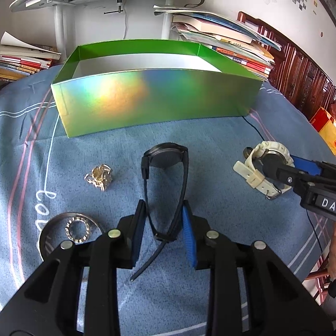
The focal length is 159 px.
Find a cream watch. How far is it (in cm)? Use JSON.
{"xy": [257, 176], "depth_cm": 14.0}
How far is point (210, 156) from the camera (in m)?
0.173
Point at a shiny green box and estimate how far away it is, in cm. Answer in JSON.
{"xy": [154, 101], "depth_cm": 16.5}
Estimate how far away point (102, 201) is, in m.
0.129
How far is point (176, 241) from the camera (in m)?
0.115
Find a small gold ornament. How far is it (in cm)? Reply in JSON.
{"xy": [100, 177], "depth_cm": 12.6}
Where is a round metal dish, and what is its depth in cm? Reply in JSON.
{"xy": [53, 223], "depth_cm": 10.7}
